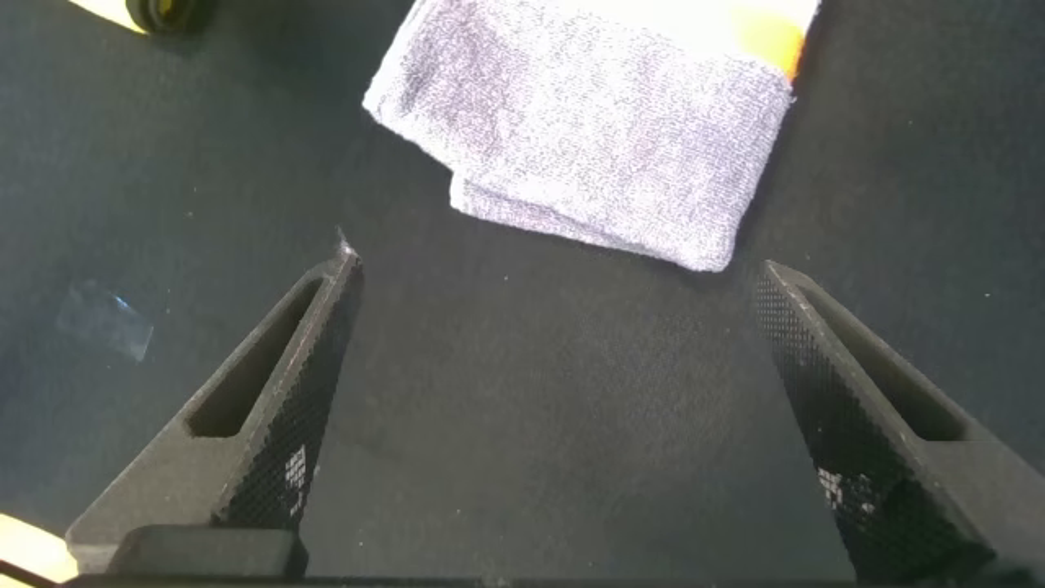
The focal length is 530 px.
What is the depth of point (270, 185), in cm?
29.6
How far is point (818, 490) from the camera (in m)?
0.273
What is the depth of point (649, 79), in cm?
22.5
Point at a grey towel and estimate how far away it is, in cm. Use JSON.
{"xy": [600, 128], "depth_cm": 22.9}
